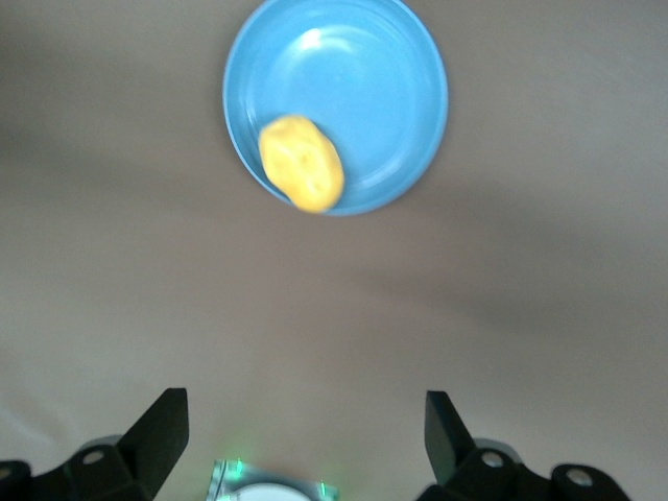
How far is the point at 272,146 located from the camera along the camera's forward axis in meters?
0.35

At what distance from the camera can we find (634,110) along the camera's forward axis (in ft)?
1.20

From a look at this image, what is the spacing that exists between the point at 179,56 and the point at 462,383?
0.48m

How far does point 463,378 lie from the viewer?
0.50 metres

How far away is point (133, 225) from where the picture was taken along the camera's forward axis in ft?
1.46

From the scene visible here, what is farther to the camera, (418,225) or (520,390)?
(520,390)

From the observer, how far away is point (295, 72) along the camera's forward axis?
0.36 m

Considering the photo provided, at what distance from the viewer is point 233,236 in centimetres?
44.2

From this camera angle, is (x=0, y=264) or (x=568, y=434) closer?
(x=0, y=264)

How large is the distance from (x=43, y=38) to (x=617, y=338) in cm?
67.5

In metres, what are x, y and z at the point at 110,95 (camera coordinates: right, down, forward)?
(-0.219, -0.152, 0.388)

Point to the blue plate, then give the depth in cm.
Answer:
(380,90), 36.6 cm

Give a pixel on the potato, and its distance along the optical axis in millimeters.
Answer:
[302, 162], 352 millimeters

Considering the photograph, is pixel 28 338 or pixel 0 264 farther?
pixel 28 338

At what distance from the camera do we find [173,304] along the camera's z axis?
484 millimetres

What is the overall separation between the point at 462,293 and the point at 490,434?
0.23 metres

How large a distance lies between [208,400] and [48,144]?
0.36m

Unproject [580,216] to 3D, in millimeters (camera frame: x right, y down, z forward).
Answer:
(249, -36, 409)

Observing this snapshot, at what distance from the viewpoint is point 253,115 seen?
14.83 inches
